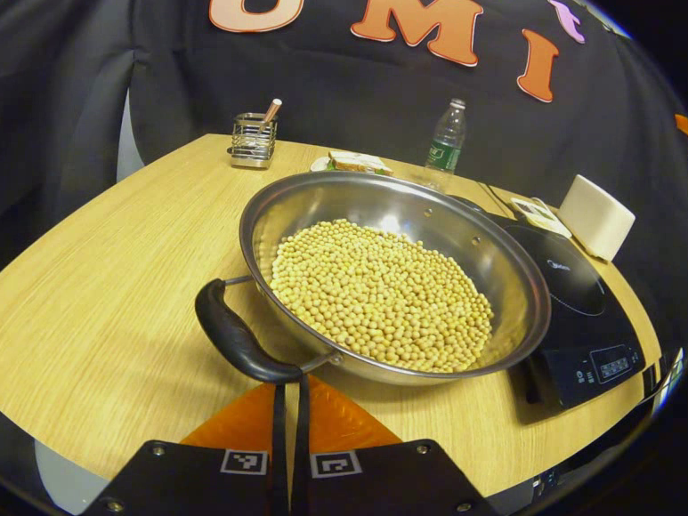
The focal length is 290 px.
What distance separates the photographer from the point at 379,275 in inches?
10.65

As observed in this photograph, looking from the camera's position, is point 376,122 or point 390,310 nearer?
point 390,310

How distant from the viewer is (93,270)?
0.191m

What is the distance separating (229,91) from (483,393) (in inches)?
34.62

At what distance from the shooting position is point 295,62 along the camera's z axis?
566 mm

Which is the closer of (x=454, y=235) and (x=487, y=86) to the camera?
(x=454, y=235)

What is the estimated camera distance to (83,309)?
15.7 centimetres

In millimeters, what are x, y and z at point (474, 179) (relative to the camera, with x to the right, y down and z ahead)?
(406, -257, 767)

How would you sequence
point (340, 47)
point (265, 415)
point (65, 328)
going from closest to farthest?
1. point (265, 415)
2. point (65, 328)
3. point (340, 47)

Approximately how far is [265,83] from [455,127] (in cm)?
50.3

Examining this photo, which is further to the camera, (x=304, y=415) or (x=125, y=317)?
(x=125, y=317)

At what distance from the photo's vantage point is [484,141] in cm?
69.0

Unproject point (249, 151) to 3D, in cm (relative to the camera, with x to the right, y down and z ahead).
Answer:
(-15.8, -21.0, 44.0)

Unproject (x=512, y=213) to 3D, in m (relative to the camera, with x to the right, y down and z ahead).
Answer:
(0.399, -0.107, 0.574)

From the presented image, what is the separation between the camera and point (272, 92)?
0.622 metres

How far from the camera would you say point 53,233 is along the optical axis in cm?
20.3

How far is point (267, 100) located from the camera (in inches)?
25.09

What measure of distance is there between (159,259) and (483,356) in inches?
12.01

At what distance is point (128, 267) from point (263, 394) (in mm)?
199

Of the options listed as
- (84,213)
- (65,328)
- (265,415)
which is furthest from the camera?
(84,213)

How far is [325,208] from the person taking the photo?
308mm

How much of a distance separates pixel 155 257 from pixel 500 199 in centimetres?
70.1

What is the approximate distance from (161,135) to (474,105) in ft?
3.051
